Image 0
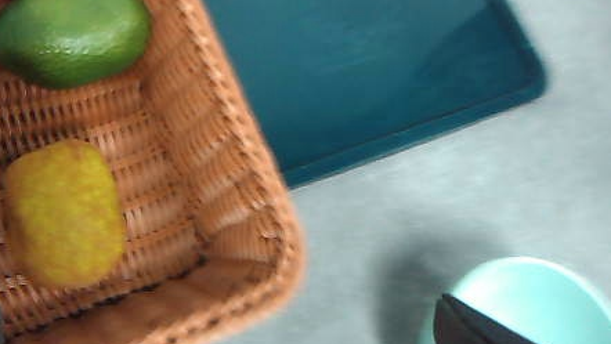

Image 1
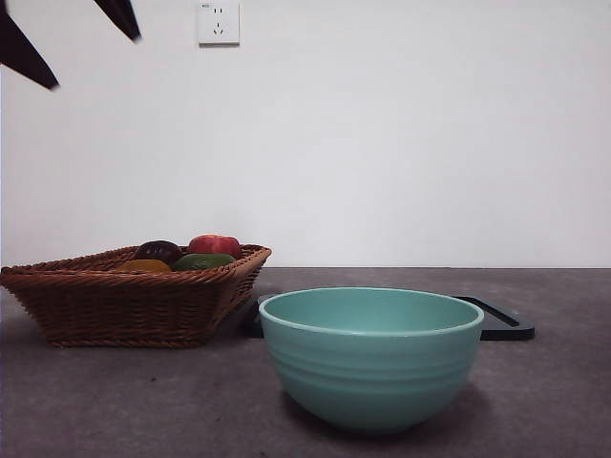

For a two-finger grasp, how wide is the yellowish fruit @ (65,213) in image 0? 5 centimetres.
